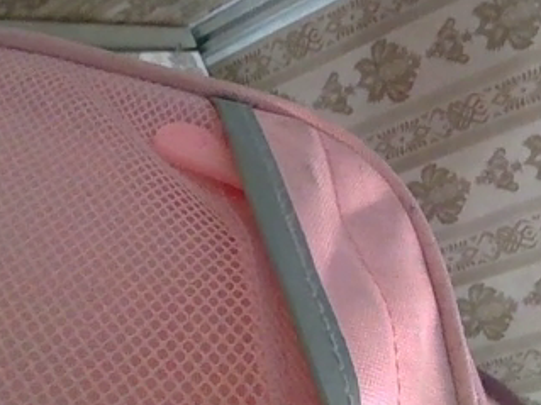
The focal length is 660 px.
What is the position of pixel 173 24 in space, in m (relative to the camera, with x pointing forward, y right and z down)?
(0.715, -0.100, -0.186)

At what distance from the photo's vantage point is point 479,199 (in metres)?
0.686

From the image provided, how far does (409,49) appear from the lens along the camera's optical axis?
2.242 feet

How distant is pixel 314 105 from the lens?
29.06 inches

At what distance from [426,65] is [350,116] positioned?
0.324 ft

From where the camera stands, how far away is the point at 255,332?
127 millimetres

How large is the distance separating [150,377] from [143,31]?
0.563 meters

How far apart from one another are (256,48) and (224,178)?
2.069ft

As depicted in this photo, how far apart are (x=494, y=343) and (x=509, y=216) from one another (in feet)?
0.481

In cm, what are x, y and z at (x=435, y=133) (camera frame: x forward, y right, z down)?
(69.0, 17.5, -7.3)

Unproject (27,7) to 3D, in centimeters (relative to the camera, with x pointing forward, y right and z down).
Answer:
(50.5, -17.6, -14.2)

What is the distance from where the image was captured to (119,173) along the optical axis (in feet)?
0.467

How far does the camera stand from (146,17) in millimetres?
651

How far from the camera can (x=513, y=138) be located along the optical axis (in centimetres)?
65.9

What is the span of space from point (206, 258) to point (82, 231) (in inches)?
0.98

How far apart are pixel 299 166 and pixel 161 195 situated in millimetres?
31

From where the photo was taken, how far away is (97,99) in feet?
0.493

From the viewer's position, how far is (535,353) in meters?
0.695

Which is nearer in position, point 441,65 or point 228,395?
point 228,395

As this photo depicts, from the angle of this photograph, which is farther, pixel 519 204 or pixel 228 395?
pixel 519 204
